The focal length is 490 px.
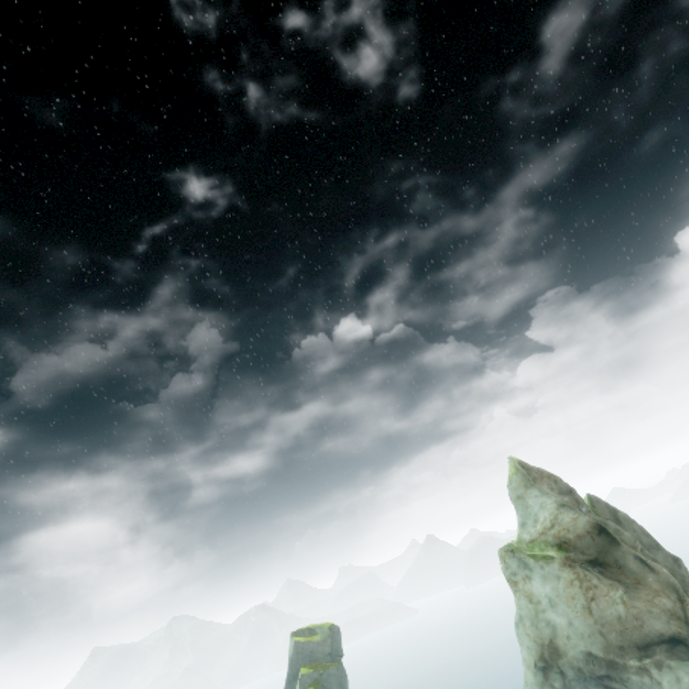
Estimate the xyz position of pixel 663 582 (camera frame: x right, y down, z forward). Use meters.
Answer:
(23.37, 17.79, 34.90)

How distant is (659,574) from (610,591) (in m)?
3.93

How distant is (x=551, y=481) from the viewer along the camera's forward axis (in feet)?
145

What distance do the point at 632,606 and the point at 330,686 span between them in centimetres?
4142

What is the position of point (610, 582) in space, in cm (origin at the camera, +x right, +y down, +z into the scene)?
(1972, 1801, 3533)

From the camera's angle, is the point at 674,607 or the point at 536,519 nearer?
the point at 674,607

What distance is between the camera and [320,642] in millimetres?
62016

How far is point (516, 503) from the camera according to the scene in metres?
42.6

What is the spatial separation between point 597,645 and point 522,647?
5.77 metres

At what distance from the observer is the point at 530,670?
36.4 metres

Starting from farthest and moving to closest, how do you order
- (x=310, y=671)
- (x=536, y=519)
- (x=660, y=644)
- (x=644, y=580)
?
(x=310, y=671) > (x=536, y=519) > (x=644, y=580) > (x=660, y=644)

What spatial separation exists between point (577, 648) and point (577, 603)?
3.00 m

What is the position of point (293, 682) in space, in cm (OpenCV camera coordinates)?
(-656, 4424, 6100)

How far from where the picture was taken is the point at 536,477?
43879mm

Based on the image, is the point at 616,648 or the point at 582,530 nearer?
the point at 616,648

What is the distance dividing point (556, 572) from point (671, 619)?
7.61 meters

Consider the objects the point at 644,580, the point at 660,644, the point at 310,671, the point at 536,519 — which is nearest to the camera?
the point at 660,644

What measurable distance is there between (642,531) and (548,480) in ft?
41.6

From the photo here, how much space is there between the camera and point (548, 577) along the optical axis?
37370 millimetres

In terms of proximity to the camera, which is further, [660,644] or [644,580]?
[644,580]

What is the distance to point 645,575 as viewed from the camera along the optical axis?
35533 millimetres

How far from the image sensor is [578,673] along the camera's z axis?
3414 centimetres

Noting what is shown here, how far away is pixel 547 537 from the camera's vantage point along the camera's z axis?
39.1 m
